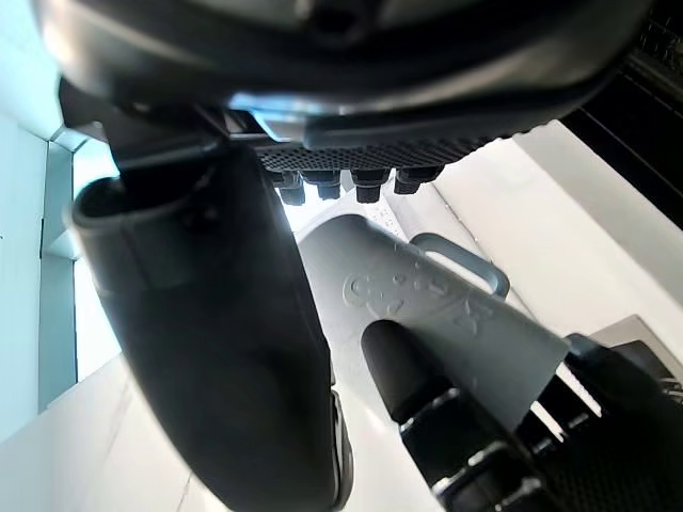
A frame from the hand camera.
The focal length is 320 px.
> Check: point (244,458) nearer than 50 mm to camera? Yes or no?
No
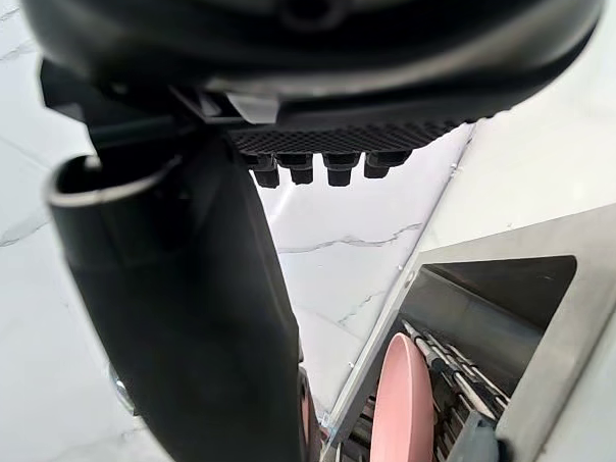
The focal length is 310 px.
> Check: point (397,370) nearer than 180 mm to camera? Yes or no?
No
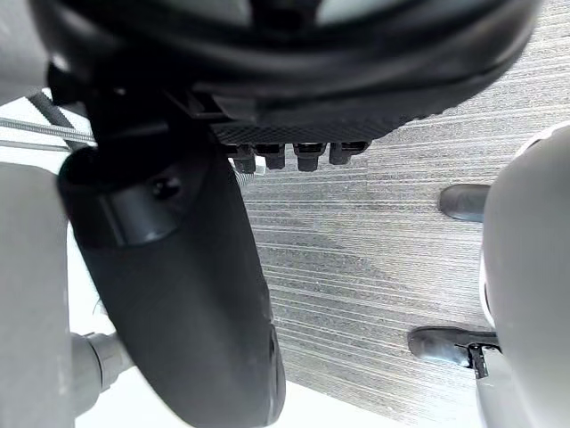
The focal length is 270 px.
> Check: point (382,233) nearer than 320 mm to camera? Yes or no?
No
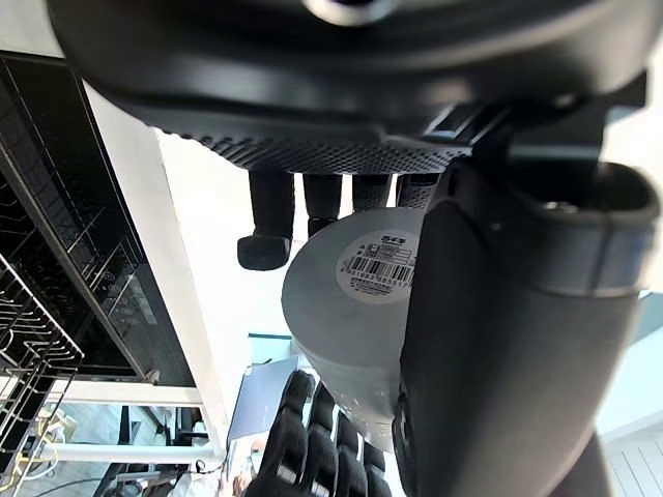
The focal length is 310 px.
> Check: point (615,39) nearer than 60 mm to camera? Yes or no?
Yes
